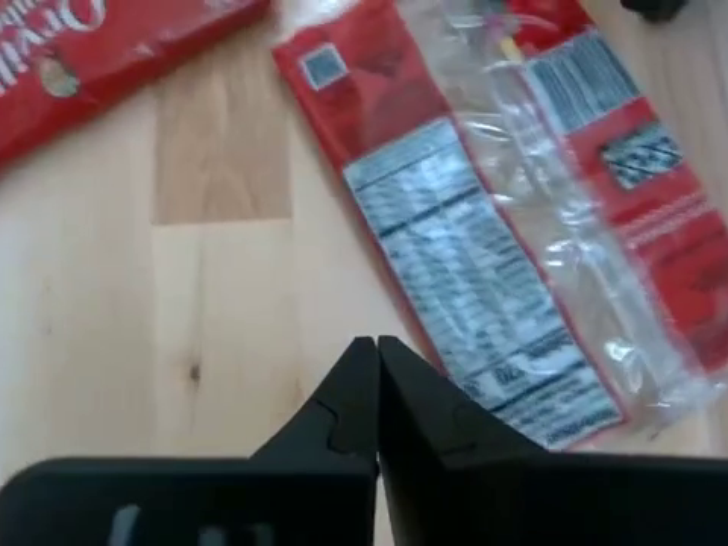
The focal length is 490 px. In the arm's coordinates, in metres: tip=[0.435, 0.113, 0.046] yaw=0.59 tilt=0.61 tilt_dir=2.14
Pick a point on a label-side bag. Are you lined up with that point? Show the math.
Label-side bag: pixel (580, 285)
Going straight down, the gripper lands at: (356, 371)
Gap right in the picture ~ 0.072 m
Gap up in the picture ~ 0.028 m
Picture right, in the arm's axes = (cos(yaw), sin(yaw)) = (cos(0.59), sin(0.59)) = (0.831, 0.556)
Picture up, in the arm's axes = (-sin(yaw), cos(yaw)) = (-0.556, 0.831)
Move = gap right * picture right + gap up * picture up = 0.072 * (0.831, 0.556) + 0.028 * (-0.556, 0.831) = (0.044, 0.063) m
Goal = tip + move = (0.435, 0.113) + (0.044, 0.063) = (0.479, 0.176) m
Distance to move = sqrt(0.044**2 + 0.063**2) = 0.077 m
Lined up (within 0.02 m)? 0.077 >= 0.02, so no
